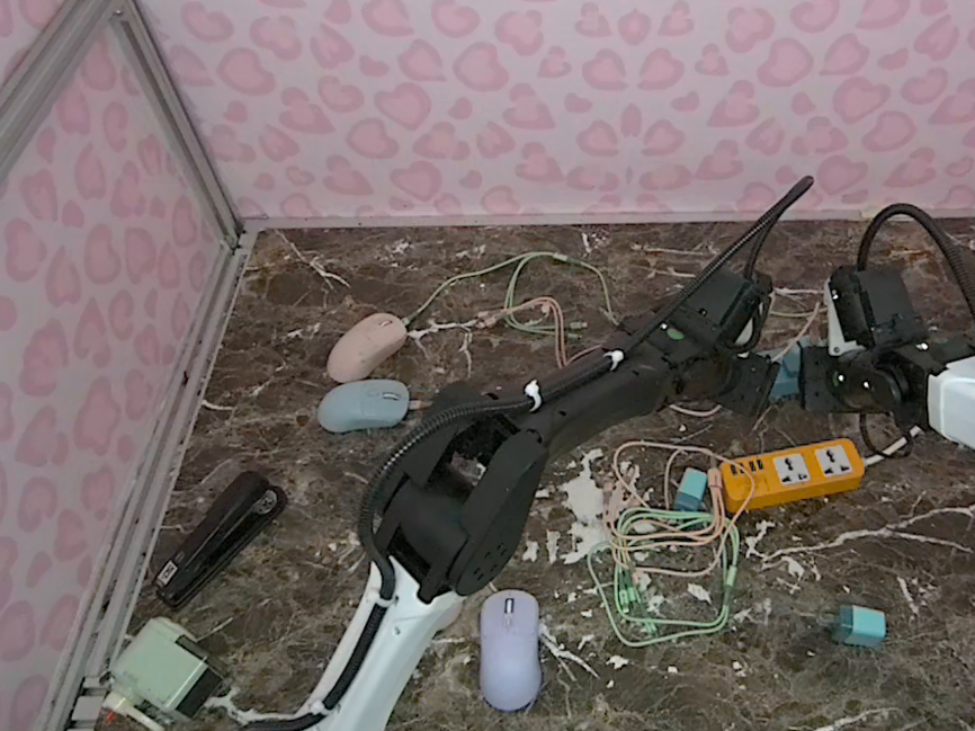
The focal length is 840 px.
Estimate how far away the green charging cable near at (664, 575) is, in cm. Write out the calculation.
Edge pixels: (589, 575), (739, 575)
Real size ~ 15.9 cm
Apparent size = 739 - 589 = 150 px
Depth = focal length * real size / apparent size = 840 * 15.9 / 150 = 89.0 cm
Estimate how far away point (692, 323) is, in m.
0.797
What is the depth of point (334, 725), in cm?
63.0
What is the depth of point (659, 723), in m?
0.807
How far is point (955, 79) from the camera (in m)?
1.102
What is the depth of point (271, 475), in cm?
98.2
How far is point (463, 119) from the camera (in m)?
1.142
